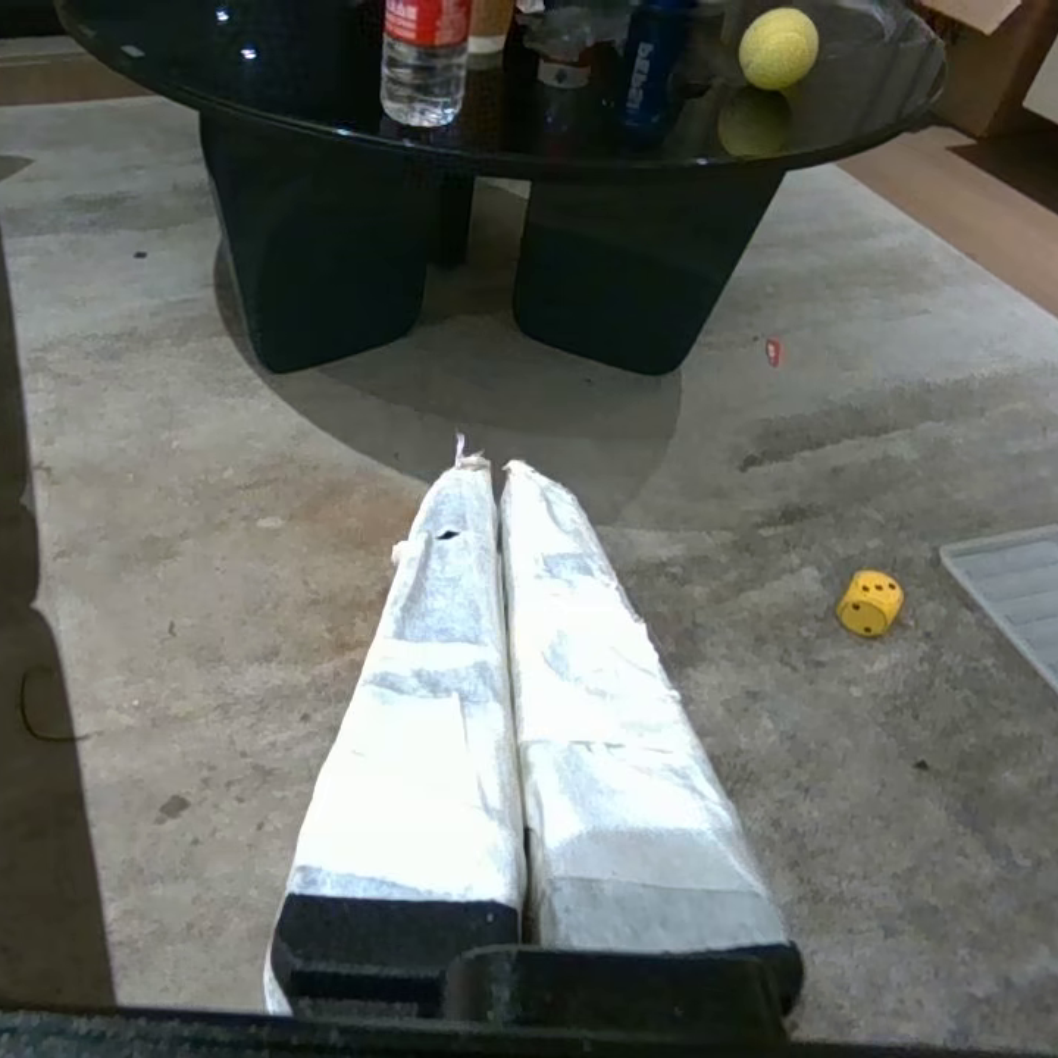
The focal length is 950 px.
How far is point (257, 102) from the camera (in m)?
0.748
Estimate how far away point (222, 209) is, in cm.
102.3
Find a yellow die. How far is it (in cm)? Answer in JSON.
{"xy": [869, 604], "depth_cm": 93.9}
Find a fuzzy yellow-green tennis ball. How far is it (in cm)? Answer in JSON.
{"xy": [778, 53], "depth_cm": 80.9}
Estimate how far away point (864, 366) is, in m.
1.314
